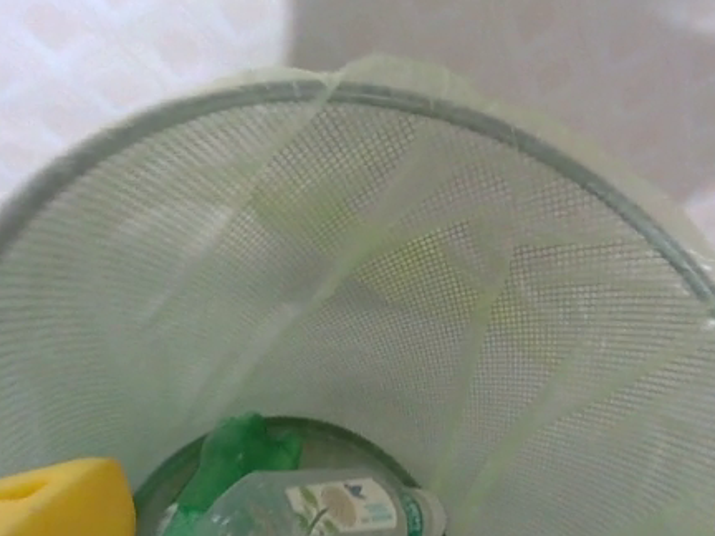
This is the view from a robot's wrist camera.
What's the depth to the bin near (558, 316)? Round it. Spell it out.
twelve inches
In this picture, how far from the camera is the spot at (656, 449)? Round it. Spell it out.
ten inches
Give me the range from the camera to the green cap near (416, 521). Round it. Spell it out.
sixteen inches
Distance from the green cap near (416, 521) to the bin near (558, 316)? Round it. Spell it out.
seven inches
